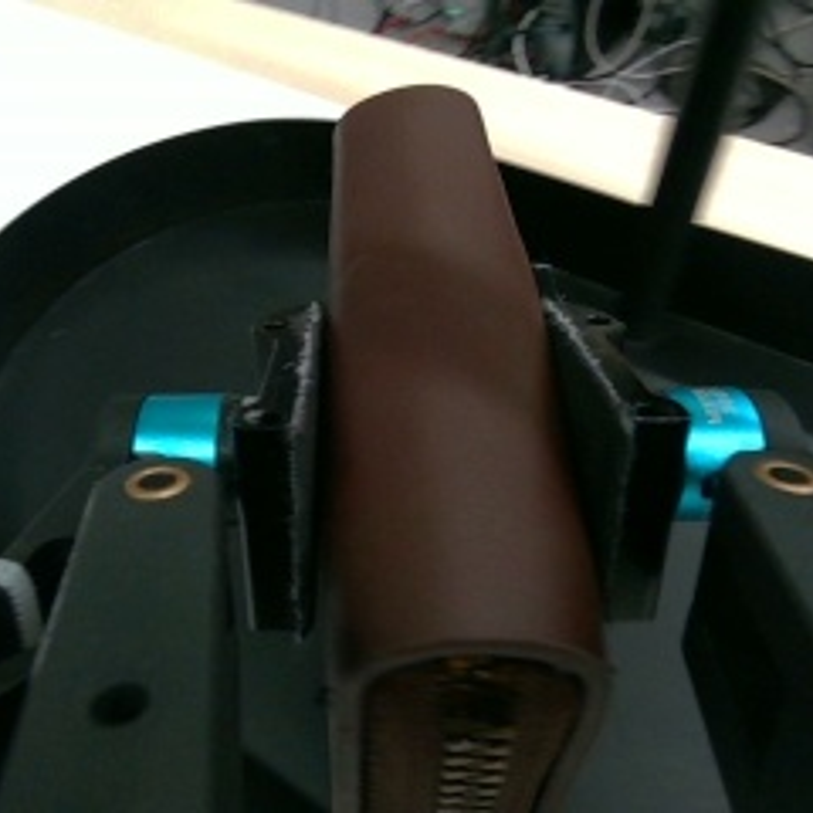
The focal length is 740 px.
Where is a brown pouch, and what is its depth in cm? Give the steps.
Position in the image: (442, 391)
Endpoints: (328, 451), (559, 447)
Size in pixels = sqrt((559 - 328)^2 + (451 - 447)^2) = 231 px
Actual size: about 2.8 cm
Distance from the camera = focal length * actual size / size in pixels = 740 * 2.8 / 231 = 9.0 cm
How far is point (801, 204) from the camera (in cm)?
23.7
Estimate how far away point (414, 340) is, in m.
0.096
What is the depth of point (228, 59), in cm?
29.4
